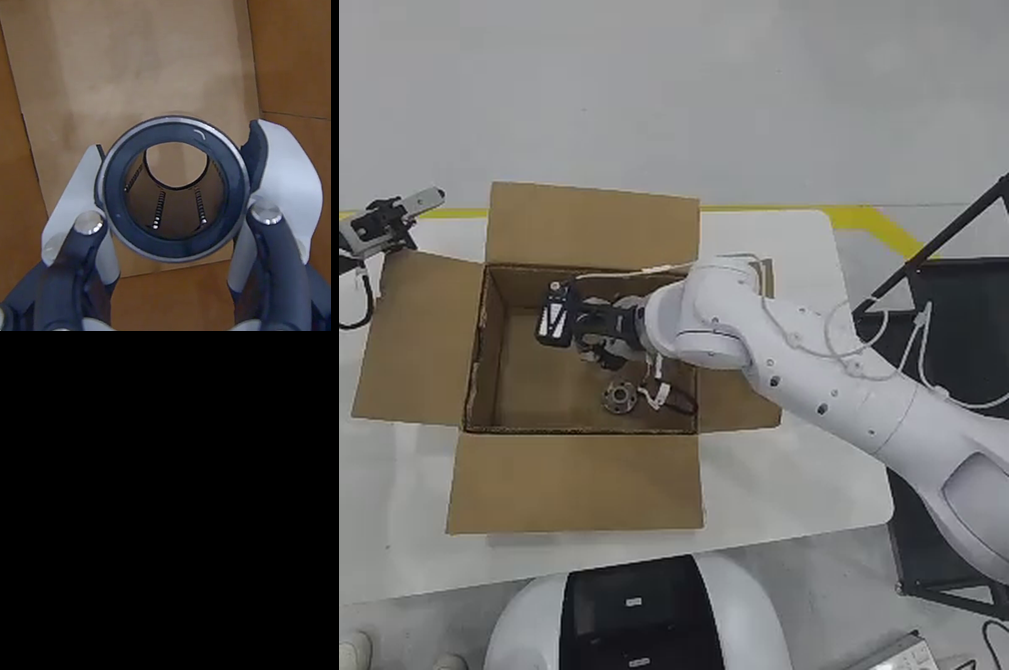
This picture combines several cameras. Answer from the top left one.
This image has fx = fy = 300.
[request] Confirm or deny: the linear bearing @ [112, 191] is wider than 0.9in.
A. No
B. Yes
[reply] B
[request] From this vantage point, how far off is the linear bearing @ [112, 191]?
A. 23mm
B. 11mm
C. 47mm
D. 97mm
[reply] D
